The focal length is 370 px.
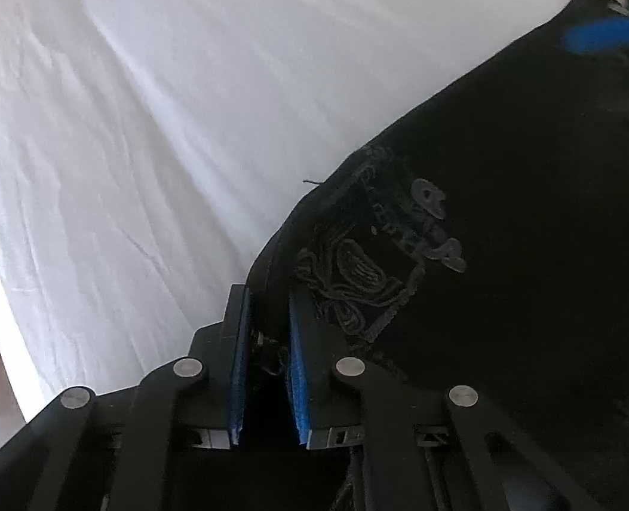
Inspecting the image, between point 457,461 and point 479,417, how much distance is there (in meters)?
0.011

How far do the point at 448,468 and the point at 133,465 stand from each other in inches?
2.25

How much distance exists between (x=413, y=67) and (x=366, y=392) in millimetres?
225

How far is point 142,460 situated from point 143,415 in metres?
0.011

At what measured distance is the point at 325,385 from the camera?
0.249 feet

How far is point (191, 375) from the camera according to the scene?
0.240ft

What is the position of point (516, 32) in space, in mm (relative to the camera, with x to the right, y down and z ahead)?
(204, -202, 269)

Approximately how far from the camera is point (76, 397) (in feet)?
0.203

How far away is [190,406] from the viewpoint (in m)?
0.070

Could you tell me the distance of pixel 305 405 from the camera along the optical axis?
0.234 feet

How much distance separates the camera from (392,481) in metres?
0.050

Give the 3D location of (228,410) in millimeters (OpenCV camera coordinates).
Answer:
(-16, 32, 69)

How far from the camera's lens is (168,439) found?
0.056 metres

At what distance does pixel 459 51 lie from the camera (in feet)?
0.787

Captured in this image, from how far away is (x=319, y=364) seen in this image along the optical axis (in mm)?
82

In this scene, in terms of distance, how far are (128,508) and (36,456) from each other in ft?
0.078

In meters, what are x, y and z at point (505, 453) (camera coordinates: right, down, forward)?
(0.038, 0.039, 0.057)
